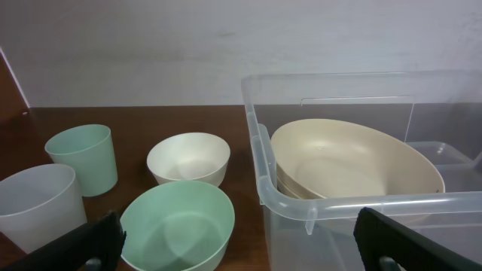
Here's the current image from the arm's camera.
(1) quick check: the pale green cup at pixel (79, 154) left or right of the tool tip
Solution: The answer is left.
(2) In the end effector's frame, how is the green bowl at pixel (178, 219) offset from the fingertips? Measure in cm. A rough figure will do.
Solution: Move the gripper 8 centimetres left, 16 centimetres down and 16 centimetres forward.
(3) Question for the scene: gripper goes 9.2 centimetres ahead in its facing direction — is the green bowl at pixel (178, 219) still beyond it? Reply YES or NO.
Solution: YES
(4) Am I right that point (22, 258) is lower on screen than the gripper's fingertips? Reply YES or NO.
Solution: YES.
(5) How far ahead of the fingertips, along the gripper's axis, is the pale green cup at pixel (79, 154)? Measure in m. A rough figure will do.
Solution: 0.19 metres or so.
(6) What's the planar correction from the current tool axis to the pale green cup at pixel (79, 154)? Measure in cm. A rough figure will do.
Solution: Shift 20 centimetres left and 8 centimetres down.
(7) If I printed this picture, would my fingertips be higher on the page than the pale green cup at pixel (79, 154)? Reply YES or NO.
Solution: NO.
